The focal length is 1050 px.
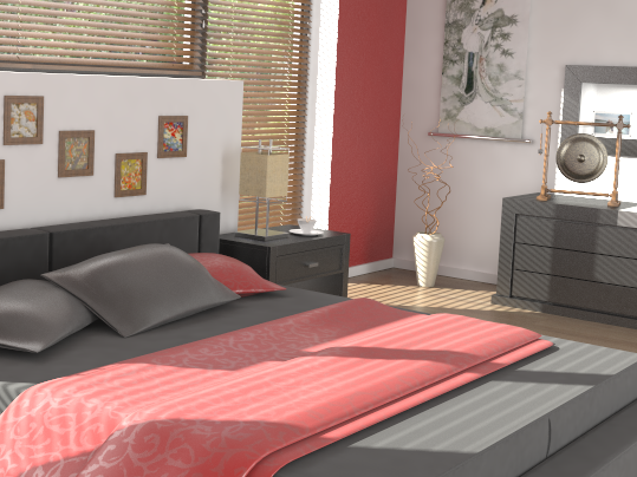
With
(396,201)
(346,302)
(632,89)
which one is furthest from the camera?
(396,201)

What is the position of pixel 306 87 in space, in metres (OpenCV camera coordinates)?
(-0.07, -0.92, 6.34)

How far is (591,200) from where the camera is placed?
19.9 ft

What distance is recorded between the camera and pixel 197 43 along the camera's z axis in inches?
216

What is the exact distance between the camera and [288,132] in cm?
619

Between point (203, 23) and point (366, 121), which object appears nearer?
point (203, 23)

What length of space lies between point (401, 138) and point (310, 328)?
133 inches

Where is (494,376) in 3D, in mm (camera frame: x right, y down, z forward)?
(555, 434, 3395)

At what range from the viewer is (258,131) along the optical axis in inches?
235

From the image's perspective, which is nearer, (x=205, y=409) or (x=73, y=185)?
(x=205, y=409)

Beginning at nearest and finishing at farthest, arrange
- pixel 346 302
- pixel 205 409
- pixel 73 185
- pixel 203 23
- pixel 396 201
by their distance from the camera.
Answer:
1. pixel 205 409
2. pixel 346 302
3. pixel 73 185
4. pixel 203 23
5. pixel 396 201

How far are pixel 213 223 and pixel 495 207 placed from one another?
227 cm

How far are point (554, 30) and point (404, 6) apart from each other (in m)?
1.02

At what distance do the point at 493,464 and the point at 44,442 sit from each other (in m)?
1.16

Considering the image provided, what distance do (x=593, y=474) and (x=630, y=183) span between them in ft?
11.4

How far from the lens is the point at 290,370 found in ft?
10.3

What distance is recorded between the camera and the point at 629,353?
3788 mm

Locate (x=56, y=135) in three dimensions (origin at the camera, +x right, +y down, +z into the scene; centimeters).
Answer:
(-111, -44, 436)

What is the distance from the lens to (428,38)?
6.74 metres

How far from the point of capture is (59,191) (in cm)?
442

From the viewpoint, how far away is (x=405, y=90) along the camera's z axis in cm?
687

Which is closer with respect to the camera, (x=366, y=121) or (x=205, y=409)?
(x=205, y=409)

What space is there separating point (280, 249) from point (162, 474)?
262 centimetres
